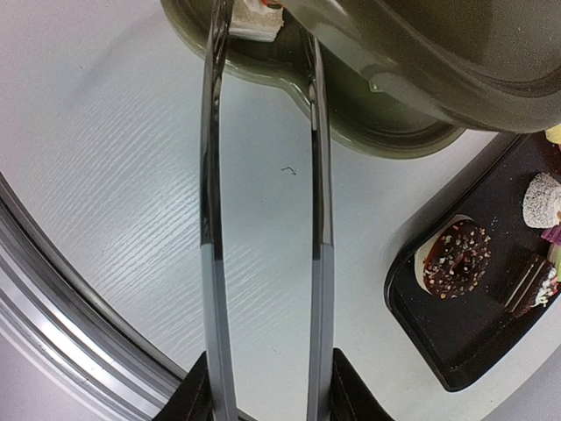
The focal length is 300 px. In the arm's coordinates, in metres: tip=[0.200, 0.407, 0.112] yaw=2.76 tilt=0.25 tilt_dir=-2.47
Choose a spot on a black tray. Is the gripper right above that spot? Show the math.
Black tray: at (462, 333)
Going straight down, the gripper lands at: (251, 247)
Offset right in the image ≈ 0.219 m
Offset up in the image ≈ -0.121 m
Image right, in the arm's axes = (cos(yaw), sin(yaw)) = (cos(2.76), sin(2.76)) = (-0.928, 0.372)
Image up, in the arm's axes = (-sin(yaw), cos(yaw)) = (-0.372, -0.928)
Move = offset right × image right + offset up × image up = 0.219 × (-0.928, 0.372) + (-0.121) × (-0.372, -0.928) = (-0.158, 0.194) m
Goal = tip + move = (0.200, 0.407) + (-0.158, 0.194) = (0.042, 0.601) m
Length of the move = √((-0.158)² + 0.194²) = 0.250 m
Lined up (within 0.02 m)? 0.250 ≥ 0.02, so no
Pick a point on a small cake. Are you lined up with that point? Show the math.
Small cake: at (450, 262)
Going straight down, the gripper lands at: (251, 247)
Offset right in the image ≈ 0.140 m
Offset up in the image ≈ -0.012 m
Image right, in the arm's axes = (cos(yaw), sin(yaw)) = (cos(2.76), sin(2.76)) = (-0.928, 0.372)
Image up, in the arm's axes = (-sin(yaw), cos(yaw)) = (-0.372, -0.928)
Move = offset right × image right + offset up × image up = 0.140 × (-0.928, 0.372) + (-0.012) × (-0.372, -0.928) = (-0.125, 0.063) m
Goal = tip + move = (0.200, 0.407) + (-0.125, 0.063) = (0.075, 0.470) m
Length of the move = √((-0.125)² + 0.063²) = 0.140 m
Lined up (within 0.02 m)? 0.140 ≥ 0.02, so no
